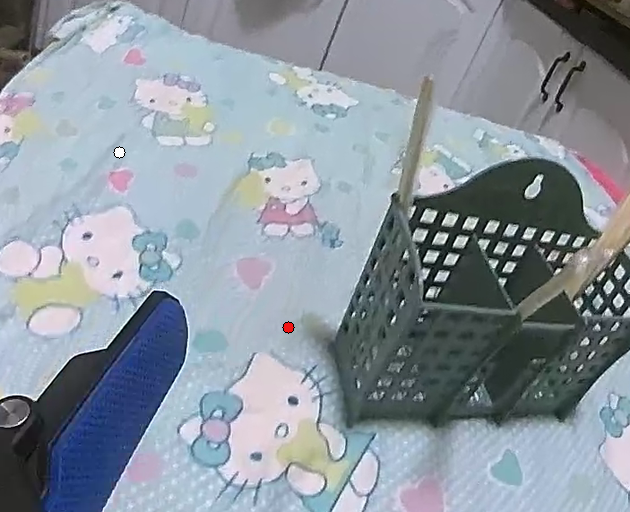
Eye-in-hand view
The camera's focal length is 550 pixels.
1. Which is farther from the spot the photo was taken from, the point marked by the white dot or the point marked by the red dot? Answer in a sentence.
The point marked by the white dot is further.
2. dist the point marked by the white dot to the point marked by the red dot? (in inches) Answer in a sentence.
The distance is about 8.3 in.
